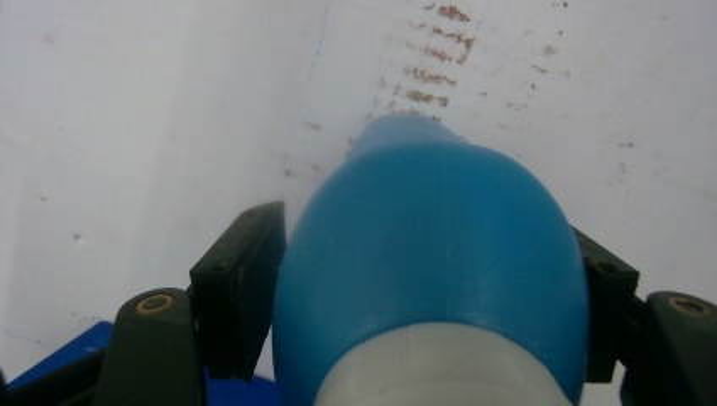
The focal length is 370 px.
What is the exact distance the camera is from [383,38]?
0.655 feet

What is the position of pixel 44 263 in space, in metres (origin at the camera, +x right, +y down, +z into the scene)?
(-0.215, 0.041, 0.249)

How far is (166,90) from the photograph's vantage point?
8.45 inches

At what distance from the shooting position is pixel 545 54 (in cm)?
19.6

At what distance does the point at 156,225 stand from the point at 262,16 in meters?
0.145

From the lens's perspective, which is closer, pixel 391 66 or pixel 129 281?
pixel 391 66

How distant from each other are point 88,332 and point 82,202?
8.8 cm

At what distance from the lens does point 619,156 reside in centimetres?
20.7

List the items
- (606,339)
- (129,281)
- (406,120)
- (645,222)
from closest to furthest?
1. (606,339)
2. (406,120)
3. (645,222)
4. (129,281)

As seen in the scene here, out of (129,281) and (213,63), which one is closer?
(213,63)

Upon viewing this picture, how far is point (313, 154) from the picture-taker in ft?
0.715

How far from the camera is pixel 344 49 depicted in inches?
7.97

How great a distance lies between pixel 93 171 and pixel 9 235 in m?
0.082

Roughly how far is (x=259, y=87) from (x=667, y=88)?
0.734 ft

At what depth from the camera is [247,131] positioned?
217 mm

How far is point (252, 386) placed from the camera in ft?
0.823

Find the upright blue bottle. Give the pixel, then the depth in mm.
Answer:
(432, 273), 49 mm

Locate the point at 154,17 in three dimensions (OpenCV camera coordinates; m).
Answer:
(-0.115, -0.105, 0.205)
